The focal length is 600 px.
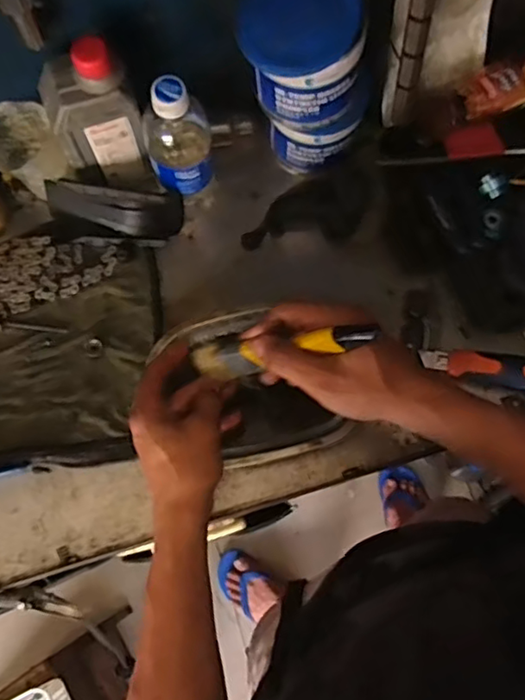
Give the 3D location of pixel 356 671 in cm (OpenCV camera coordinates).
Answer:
(5.8, 19.9, 36.6)

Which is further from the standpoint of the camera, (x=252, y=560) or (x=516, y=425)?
(x=252, y=560)

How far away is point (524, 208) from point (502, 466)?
26.0 centimetres

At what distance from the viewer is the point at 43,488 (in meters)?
0.591

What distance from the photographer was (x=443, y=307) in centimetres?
63.6

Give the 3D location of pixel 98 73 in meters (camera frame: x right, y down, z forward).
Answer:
(-0.137, -0.231, 0.514)

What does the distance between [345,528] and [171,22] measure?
3.752 feet

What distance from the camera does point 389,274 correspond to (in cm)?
63.2

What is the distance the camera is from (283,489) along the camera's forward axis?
595mm

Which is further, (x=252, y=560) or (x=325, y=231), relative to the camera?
(x=252, y=560)

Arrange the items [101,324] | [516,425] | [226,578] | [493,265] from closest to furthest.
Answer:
[516,425], [493,265], [101,324], [226,578]

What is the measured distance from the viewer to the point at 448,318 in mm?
634

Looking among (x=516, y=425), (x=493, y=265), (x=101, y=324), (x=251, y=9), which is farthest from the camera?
(x=101, y=324)

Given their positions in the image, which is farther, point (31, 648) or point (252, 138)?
point (31, 648)

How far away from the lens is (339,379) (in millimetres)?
425

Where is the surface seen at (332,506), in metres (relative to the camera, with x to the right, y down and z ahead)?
(0.164, 0.368, 1.410)

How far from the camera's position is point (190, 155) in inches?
25.78

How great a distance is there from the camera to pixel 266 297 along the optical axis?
0.657 metres

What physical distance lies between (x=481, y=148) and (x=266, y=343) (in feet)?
1.064

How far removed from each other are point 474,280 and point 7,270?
474mm

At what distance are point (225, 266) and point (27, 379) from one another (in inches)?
9.35

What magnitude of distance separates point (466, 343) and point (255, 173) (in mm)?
298

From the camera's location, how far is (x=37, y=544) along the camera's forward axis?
57.8 cm
